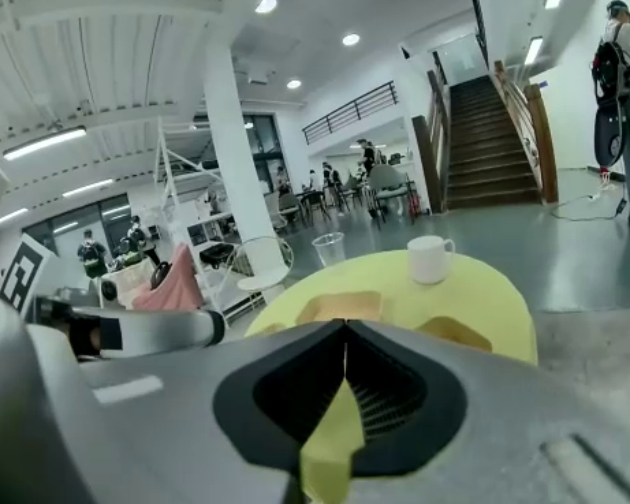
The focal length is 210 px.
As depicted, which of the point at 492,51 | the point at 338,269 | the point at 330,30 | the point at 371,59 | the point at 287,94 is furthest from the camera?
the point at 287,94

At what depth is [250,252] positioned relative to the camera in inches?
74.11

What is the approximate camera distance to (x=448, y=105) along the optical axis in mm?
3319

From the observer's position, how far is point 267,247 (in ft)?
6.240

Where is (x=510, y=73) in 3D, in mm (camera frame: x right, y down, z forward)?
(3481, -3143, 1821)

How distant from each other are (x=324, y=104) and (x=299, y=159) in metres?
2.412

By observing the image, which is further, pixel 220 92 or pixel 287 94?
pixel 287 94

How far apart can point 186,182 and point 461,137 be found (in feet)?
13.677

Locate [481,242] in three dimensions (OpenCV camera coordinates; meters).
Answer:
(1.309, -0.033, 1.319)

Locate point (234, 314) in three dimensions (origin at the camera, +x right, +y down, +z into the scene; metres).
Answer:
(-0.842, 0.664, 2.129)

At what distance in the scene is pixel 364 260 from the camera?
0.676 metres

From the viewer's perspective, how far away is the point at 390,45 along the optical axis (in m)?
4.356

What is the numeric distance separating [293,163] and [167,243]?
520.5cm

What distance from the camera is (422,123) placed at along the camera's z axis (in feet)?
6.422

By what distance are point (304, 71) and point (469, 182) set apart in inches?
278.46

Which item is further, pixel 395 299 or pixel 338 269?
pixel 338 269

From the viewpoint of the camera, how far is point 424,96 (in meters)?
2.474

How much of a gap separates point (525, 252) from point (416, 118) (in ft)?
6.408

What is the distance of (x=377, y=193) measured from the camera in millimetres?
2471

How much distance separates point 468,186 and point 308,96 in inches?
312.20

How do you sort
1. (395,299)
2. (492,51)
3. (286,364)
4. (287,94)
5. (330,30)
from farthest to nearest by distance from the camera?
(287,94) → (330,30) → (492,51) → (395,299) → (286,364)

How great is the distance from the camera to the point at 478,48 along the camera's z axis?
2.930 metres

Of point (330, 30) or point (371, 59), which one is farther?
point (371, 59)
